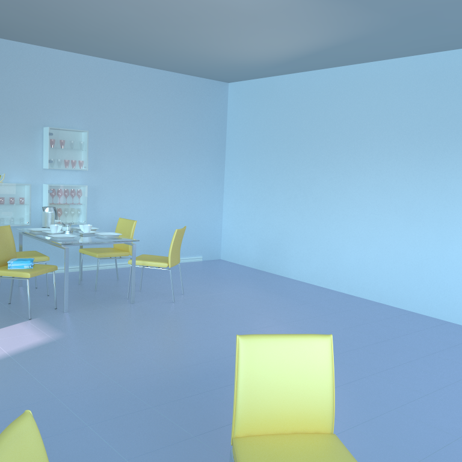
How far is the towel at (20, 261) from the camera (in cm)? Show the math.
Opposite edges: (8, 261), (33, 260)
True size ≈ 21.7 cm
Apparent size = √((33 − 8)² + (261 − 260)²) = 25 px
Focal length ≈ 530 px
Distance from the camera = focal length × true size / apparent size = 530 × 21.7 / 25 = 460.0 cm
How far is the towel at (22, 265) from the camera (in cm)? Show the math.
Opposite edges: (7, 266), (33, 265)
True size ≈ 21.5 cm
Apparent size = √((33 − 7)² + (266 − 265)²) = 26 px
Distance from the camera = focal length × true size / apparent size = 530 × 21.5 / 26 = 438.3 cm
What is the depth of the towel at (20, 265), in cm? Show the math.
Opposite edges: (7, 265), (33, 265)
True size ≈ 21.7 cm
Apparent size = 33 − 7 = 26 px
Distance from the camera = focal length × true size / apparent size = 530 × 21.7 / 26 = 442.3 cm
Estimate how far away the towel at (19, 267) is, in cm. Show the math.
Opposite edges: (7, 268), (33, 266)
True size ≈ 21.5 cm
Apparent size = √((33 − 7)² + (268 − 266)²) = 26 px
Distance from the camera = focal length × true size / apparent size = 530 × 21.5 / 26 = 438.3 cm
